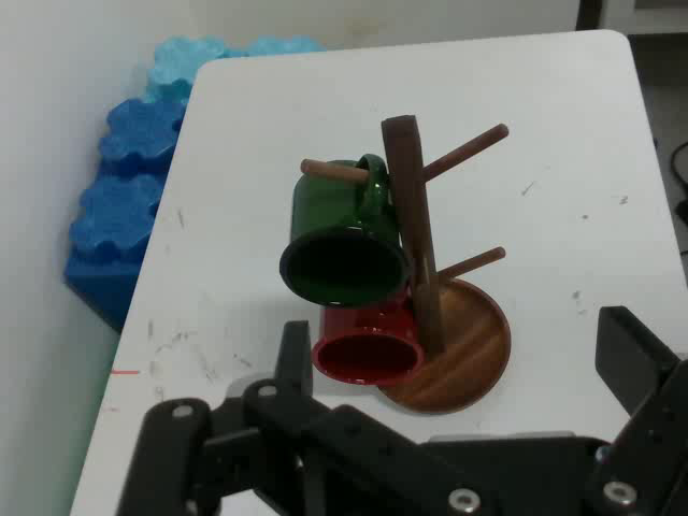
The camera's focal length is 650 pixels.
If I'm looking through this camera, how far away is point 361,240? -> roughly 0.516 m
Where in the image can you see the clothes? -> no clothes visible
